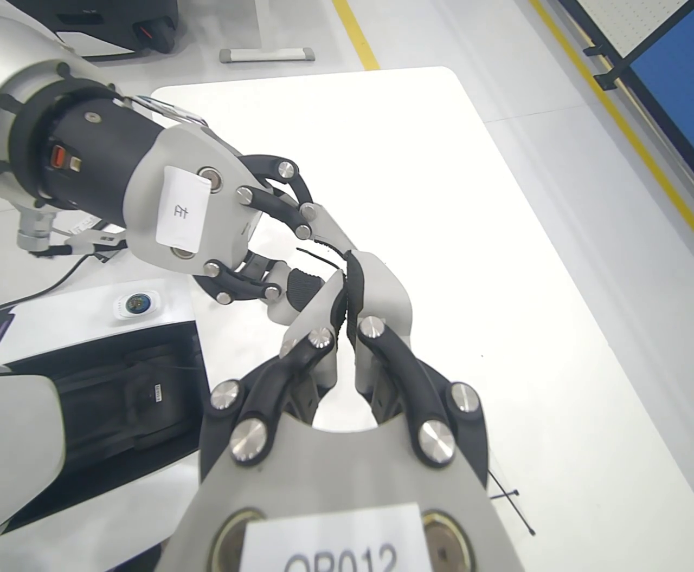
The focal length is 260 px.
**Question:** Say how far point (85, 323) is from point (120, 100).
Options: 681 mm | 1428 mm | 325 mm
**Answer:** 681 mm

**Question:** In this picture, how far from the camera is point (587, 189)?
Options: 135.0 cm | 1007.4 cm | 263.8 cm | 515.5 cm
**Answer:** 135.0 cm

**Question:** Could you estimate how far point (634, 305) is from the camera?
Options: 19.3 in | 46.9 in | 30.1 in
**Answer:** 46.9 in

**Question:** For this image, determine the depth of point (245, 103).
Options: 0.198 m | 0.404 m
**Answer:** 0.404 m

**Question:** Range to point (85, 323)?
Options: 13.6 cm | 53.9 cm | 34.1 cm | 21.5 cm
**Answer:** 53.9 cm

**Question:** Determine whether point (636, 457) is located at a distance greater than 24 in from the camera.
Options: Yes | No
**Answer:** No

